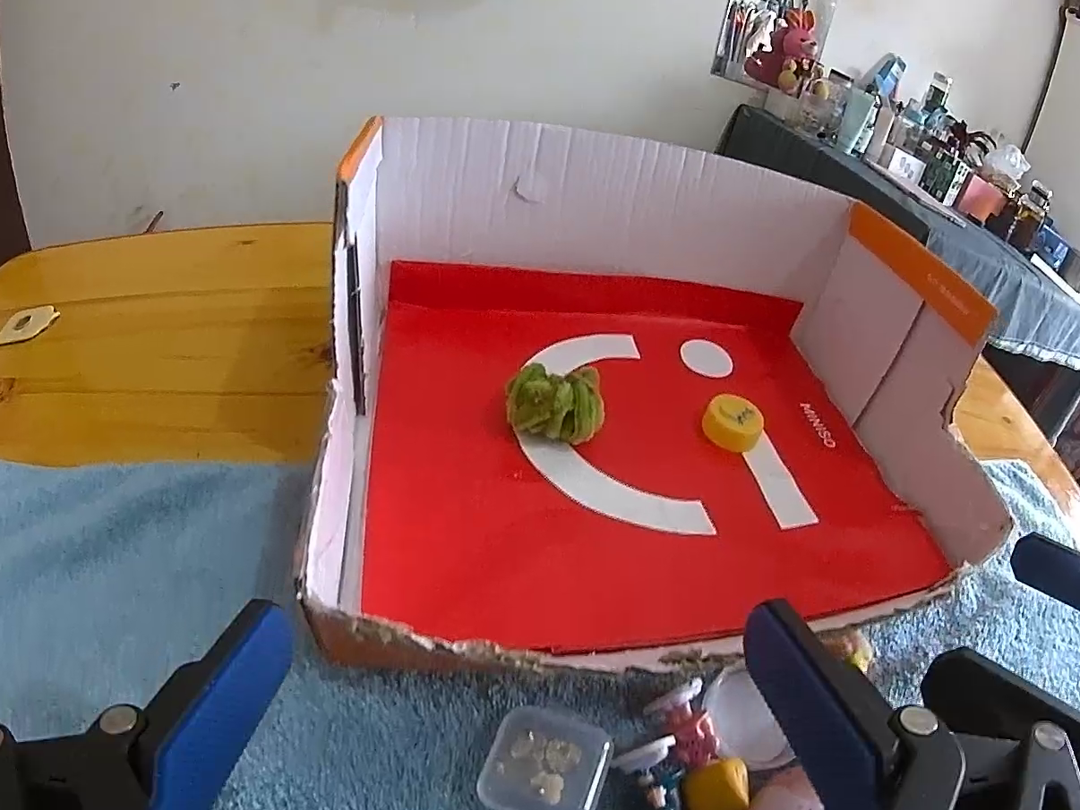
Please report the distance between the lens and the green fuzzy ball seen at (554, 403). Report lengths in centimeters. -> 21.7 centimeters
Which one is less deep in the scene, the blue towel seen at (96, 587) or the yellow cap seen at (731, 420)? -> the blue towel
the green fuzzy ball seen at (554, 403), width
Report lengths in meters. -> 0.028 meters
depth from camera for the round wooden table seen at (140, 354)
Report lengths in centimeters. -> 25.0 centimeters
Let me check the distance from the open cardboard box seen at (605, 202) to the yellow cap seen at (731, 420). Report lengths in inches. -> 5.1 inches
